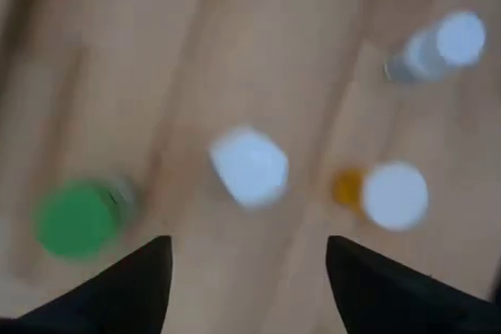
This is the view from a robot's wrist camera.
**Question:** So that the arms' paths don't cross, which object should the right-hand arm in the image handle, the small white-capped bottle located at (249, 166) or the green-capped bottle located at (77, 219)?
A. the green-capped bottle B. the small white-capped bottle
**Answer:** B

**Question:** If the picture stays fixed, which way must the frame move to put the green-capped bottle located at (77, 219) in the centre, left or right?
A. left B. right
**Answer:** A

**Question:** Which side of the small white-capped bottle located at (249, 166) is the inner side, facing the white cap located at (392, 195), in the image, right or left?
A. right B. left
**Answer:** A

